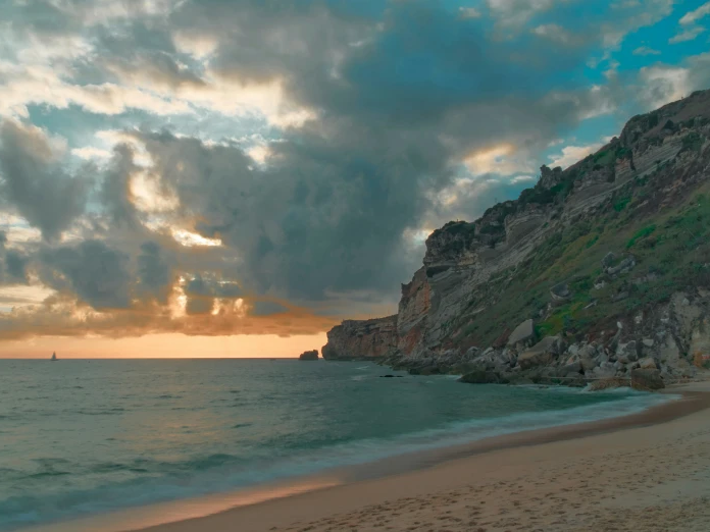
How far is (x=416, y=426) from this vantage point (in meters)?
25.7

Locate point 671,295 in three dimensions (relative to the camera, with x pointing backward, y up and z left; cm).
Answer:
(-4487, -250, -2713)

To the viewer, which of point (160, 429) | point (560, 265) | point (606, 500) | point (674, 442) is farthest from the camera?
point (560, 265)

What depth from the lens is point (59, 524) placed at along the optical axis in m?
11.4

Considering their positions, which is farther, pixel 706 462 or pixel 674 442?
pixel 674 442

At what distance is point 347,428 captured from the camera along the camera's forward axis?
84.5 feet

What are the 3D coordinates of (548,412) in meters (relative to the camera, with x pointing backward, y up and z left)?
(-29.08, -8.20, -10.81)

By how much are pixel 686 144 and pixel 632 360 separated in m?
42.0

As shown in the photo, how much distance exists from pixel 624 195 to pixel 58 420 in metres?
75.8

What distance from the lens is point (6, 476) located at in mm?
15904

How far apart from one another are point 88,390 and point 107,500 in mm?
52670

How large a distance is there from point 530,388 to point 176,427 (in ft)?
104

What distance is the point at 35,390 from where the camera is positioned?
5918 centimetres

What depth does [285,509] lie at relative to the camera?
37.2 ft

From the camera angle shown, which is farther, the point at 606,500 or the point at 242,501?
the point at 242,501

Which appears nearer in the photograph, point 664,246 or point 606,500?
point 606,500

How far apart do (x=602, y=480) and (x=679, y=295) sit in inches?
1573

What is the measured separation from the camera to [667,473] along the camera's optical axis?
436 inches

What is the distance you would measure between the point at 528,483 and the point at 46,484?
13.6 m

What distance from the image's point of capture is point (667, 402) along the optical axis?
2894 centimetres

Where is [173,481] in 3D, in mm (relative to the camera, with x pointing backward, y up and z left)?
(-15525, -6615, 5557)

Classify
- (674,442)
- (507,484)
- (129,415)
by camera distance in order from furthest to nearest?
(129,415)
(674,442)
(507,484)

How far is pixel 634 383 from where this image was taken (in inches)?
1510
